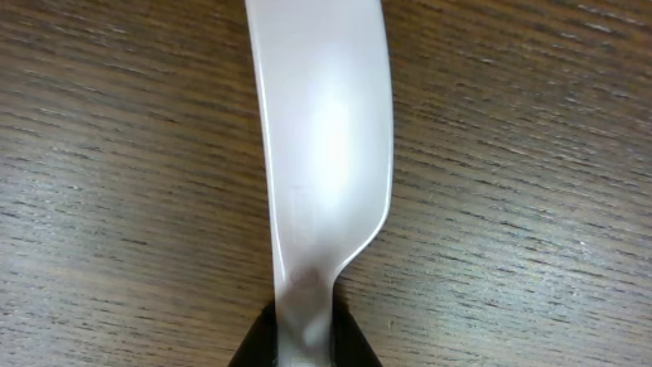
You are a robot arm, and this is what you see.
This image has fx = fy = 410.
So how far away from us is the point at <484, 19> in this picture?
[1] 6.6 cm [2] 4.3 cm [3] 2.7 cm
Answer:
1
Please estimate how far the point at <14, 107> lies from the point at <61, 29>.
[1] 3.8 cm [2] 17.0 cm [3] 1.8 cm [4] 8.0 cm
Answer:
3
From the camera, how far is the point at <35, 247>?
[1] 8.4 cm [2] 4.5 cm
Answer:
1
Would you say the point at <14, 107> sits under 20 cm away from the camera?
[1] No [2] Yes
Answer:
2
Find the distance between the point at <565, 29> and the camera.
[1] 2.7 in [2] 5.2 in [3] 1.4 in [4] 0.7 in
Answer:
1
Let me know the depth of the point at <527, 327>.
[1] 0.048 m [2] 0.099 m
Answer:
2
